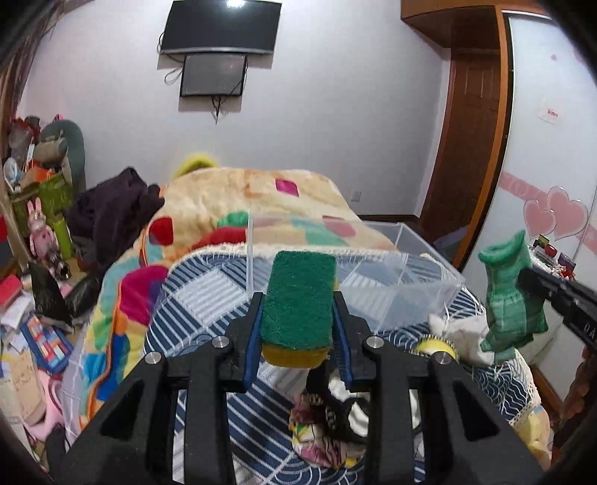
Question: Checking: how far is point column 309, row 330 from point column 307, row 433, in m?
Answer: about 0.097 m

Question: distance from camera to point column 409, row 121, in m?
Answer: about 1.713 m

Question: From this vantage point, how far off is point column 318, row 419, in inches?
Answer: about 4.7 in

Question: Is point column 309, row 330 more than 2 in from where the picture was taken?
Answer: yes

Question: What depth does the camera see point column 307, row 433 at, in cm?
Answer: about 11.8 cm

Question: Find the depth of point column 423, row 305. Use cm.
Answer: about 23.4 cm

